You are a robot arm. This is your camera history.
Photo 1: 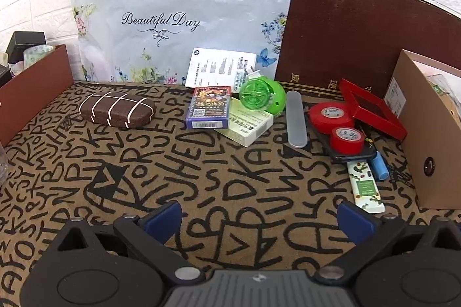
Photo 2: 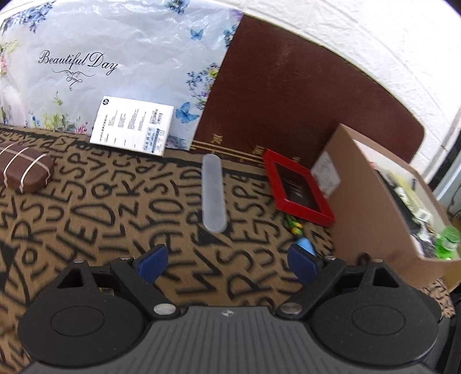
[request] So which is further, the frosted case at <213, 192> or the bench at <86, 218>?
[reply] The frosted case
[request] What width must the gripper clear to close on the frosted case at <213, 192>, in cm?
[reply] About 3.1 cm
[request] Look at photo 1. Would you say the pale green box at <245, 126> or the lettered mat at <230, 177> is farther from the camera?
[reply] The pale green box
